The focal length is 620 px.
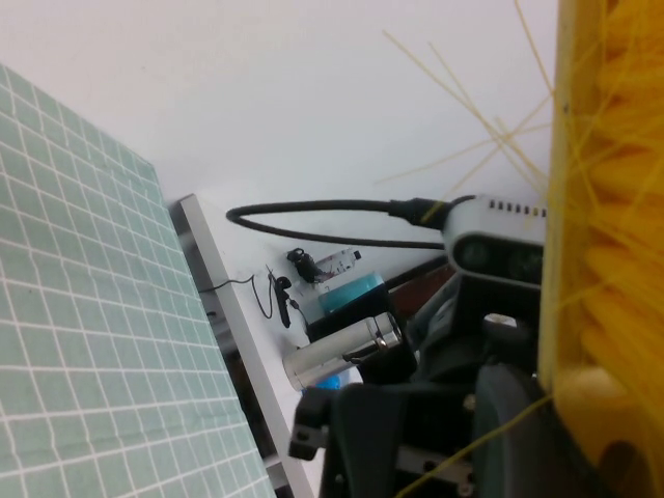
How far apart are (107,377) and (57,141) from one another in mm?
326

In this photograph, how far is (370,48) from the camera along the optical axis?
0.901m

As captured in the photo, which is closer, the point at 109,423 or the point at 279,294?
the point at 109,423

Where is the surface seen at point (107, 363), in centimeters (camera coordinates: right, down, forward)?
(-23.2, 11.2, 66.3)

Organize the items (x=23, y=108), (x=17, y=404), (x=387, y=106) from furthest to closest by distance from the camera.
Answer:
1. (x=387, y=106)
2. (x=23, y=108)
3. (x=17, y=404)

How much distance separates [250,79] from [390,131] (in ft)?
1.047

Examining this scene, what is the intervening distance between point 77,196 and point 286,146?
0.386m

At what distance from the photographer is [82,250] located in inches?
28.56

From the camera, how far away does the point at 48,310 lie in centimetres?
61.1

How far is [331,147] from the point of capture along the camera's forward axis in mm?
1101

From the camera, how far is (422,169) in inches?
49.47

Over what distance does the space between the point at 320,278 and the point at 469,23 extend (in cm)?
66.0

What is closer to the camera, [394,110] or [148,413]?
[148,413]

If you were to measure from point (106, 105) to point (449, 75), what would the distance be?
527 millimetres

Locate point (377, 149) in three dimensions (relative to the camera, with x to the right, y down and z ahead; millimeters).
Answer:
(90, -199, 1153)

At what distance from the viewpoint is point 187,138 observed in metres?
0.945

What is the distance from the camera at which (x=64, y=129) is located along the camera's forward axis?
82.8 centimetres

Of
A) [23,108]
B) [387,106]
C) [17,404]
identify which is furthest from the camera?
[387,106]

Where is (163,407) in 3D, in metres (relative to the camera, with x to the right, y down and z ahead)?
(-0.189, 0.172, 0.724)

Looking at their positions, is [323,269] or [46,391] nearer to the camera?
[46,391]

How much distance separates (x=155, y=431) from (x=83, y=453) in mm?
133

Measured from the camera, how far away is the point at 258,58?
2.758 ft

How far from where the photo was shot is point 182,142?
95.1 cm
